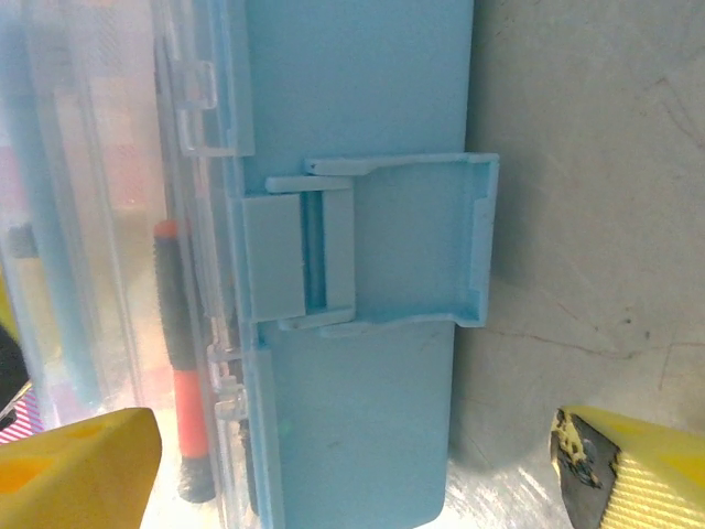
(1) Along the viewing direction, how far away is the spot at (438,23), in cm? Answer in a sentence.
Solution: I'd estimate 11.4cm.
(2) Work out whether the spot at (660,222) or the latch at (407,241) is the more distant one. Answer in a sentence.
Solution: The latch at (407,241) is the more distant one.
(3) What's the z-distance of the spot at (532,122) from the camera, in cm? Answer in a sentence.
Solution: It's 11.5cm away.
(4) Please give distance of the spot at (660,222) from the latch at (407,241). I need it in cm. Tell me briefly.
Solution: Straight line: 5.8cm.
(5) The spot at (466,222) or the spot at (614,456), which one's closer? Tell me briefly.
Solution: Closer: the spot at (614,456)
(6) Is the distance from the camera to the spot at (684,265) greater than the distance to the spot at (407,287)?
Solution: no
